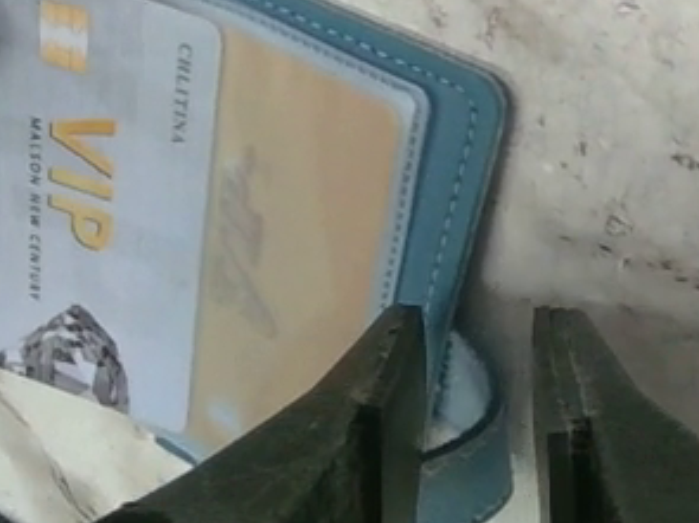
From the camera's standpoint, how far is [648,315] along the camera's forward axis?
140mm

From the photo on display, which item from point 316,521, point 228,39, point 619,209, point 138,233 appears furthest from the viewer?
point 138,233

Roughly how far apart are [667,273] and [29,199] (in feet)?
0.387

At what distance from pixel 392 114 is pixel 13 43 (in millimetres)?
70

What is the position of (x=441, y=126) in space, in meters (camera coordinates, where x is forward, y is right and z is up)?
(0.144, 0.013, 0.019)

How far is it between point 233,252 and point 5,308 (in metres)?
0.062

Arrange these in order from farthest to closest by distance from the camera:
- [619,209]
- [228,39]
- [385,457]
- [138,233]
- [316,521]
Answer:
[138,233], [228,39], [619,209], [385,457], [316,521]

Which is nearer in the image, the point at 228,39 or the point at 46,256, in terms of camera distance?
the point at 228,39

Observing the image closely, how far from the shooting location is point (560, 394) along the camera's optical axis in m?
0.114

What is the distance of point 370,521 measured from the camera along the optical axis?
0.105m

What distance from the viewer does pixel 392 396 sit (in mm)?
117

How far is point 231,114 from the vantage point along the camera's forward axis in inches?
6.53

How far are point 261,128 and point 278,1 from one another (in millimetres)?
20

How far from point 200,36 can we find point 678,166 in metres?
0.077

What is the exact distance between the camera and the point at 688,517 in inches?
2.87

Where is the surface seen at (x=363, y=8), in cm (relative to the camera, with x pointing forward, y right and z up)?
(14.9, 0.2, 3.7)

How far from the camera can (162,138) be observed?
6.90 inches

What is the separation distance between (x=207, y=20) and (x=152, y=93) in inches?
0.69

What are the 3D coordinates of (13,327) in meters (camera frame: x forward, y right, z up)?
(0.217, -0.065, -0.013)

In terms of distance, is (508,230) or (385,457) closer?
(385,457)

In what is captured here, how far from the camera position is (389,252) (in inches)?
6.20

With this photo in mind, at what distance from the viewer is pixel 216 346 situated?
0.622ft
